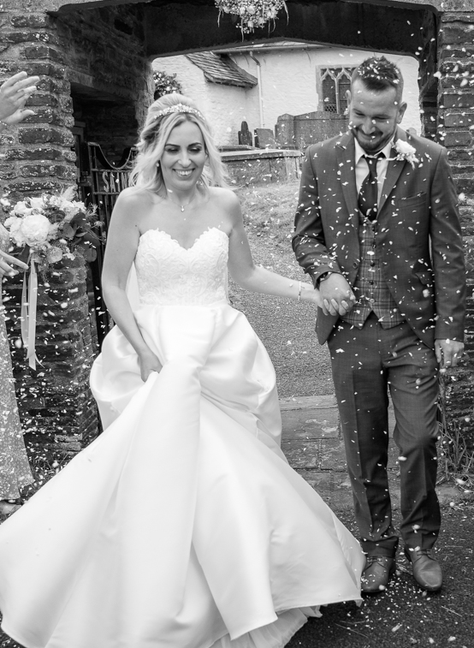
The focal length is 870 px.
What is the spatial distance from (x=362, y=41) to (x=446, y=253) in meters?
4.36

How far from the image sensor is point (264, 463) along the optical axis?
3.57 metres

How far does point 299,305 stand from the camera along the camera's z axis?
1486 cm

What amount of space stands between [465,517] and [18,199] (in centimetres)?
354

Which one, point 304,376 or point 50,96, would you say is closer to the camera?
point 50,96

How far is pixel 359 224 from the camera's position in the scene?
404 cm

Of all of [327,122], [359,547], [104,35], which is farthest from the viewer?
[327,122]

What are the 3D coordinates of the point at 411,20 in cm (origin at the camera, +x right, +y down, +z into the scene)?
(148, -258, 749)

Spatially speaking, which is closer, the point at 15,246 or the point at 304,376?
the point at 15,246

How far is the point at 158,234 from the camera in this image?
398 cm

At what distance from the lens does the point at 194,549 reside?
3.27m

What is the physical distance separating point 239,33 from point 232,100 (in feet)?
68.2

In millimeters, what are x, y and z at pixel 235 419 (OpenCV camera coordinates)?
(-6, 410, 3753)

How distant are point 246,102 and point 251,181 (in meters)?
6.71

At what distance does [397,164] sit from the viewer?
3951mm

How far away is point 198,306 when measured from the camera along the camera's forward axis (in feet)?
13.2

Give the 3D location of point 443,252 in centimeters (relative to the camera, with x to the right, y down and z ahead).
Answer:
(94, -32, 399)

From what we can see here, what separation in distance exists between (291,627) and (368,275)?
1.59m

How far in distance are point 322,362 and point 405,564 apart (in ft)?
18.0

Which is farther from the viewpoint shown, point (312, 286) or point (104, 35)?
point (104, 35)

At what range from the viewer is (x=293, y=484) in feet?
12.3

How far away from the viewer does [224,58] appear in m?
28.1

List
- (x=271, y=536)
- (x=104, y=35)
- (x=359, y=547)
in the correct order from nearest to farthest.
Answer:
(x=271, y=536) → (x=359, y=547) → (x=104, y=35)
